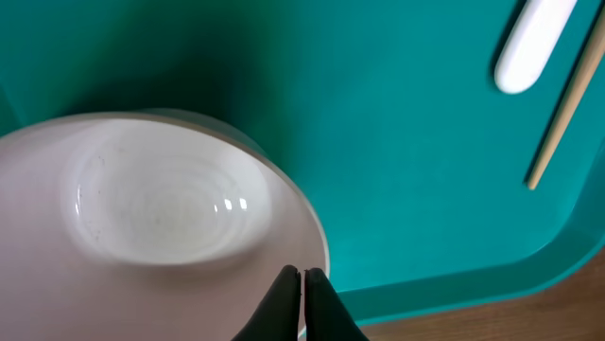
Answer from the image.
- Could you tell me how far to the left or right the teal tray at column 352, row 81 is from the fingers in centimetres? Reply in plain English.
- Relative to the jaws, the side-to-side position of the teal tray is 2.1 cm right.
- Determine whether the chopstick is within 20 cm of the end-effector fingertips.
- Yep.
- Need the vertical delta between the gripper's pointing axis and the teal tray in end-effector coordinates. In centimetres, please. Reply in plain English.
- From the hand camera's perspective, the teal tray is offset from the gripper centerline by 4.9 cm up.
- Ignoring left-right and up-down, how far ahead of the fingers along the gripper's axis is the teal tray in centimetres? Reply in plain English.
- For the fingertips to be even with the teal tray, the arm must advance 6.0 cm.
